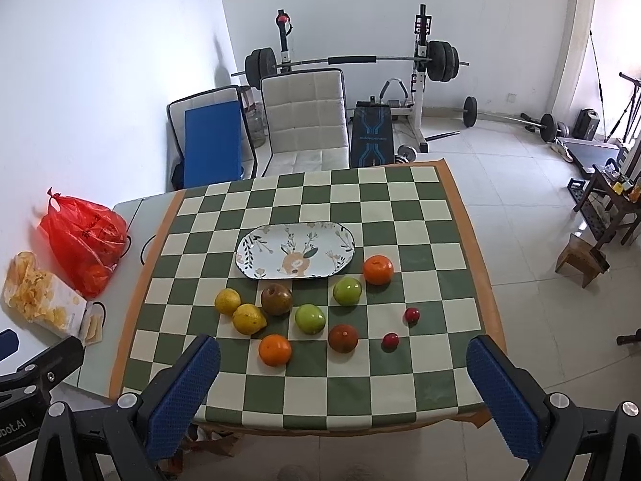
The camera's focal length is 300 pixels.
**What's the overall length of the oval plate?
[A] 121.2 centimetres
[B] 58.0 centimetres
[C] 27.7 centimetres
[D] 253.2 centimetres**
[C] 27.7 centimetres

